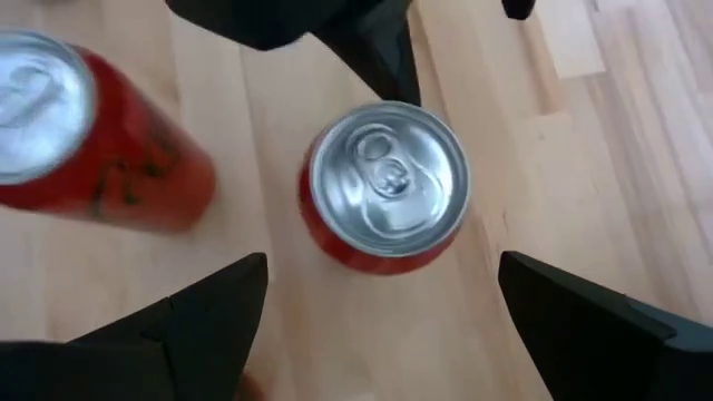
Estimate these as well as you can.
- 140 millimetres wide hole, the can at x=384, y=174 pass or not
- yes
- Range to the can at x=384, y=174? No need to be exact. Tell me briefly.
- Close to 115 millimetres.
